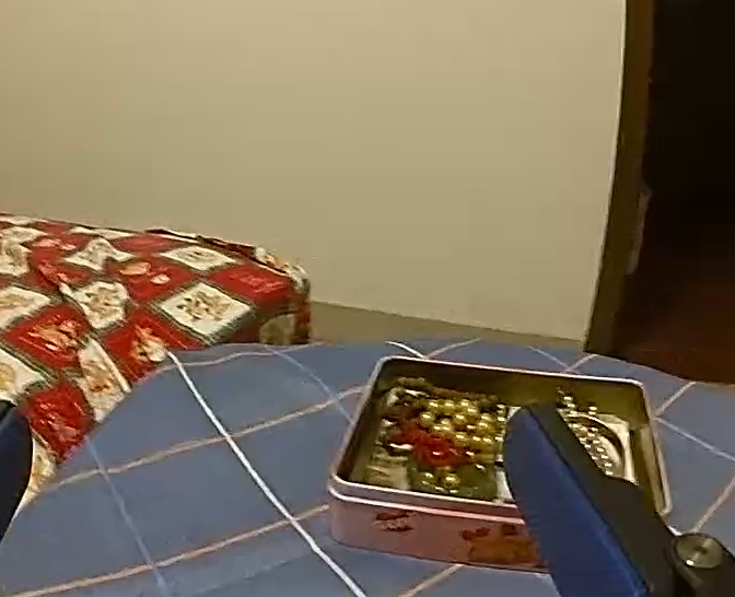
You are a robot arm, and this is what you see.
Query: Pixel (613, 324) is less than 2.6m from camera, true? Reply YES or NO.
Result: YES
Query: What's farther from the viewpoint: pixel (92, 296) or pixel (236, 136)?
Result: pixel (236, 136)
Query: Relative to pixel (531, 164), how far back does pixel (720, 205) sit in m?
Result: 1.39m
Query: Range to pixel (231, 199) in m?
Result: 1.70m
Query: please estimate depth for pixel (606, 281)
[m]
Result: 1.58m
Query: Estimate the distance that separates pixel (231, 199) and pixel (613, 324). [m]
Result: 1.03m
